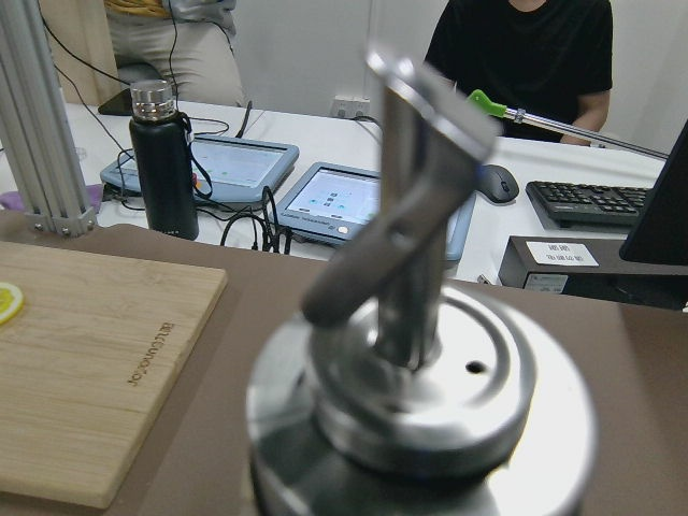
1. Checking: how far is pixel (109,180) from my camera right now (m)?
0.83 meters
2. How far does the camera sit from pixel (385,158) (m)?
0.14 meters
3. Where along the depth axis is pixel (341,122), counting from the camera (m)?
1.16 meters
